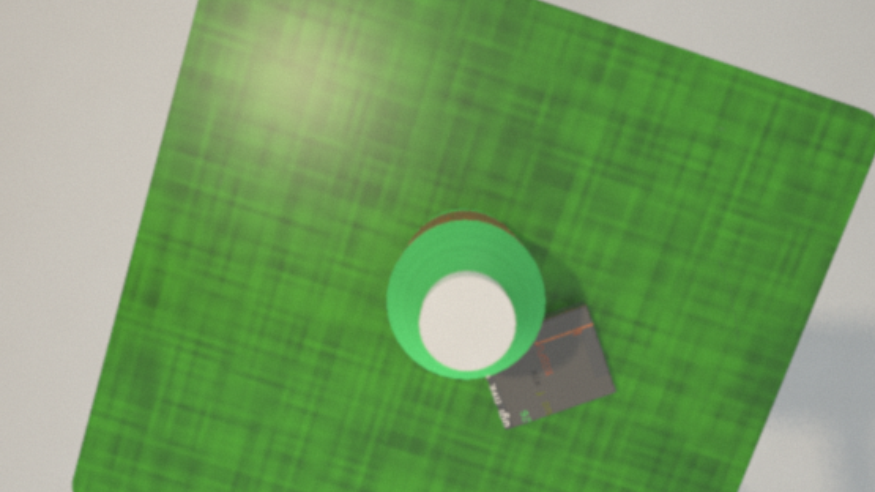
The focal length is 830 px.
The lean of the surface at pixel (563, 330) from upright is 90°.
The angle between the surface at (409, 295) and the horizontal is 60°.
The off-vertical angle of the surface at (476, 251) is 30°.
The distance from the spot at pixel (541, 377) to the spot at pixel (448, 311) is 0.143 m.
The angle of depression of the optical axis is 84°.
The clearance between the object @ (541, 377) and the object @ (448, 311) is 0.005 m.
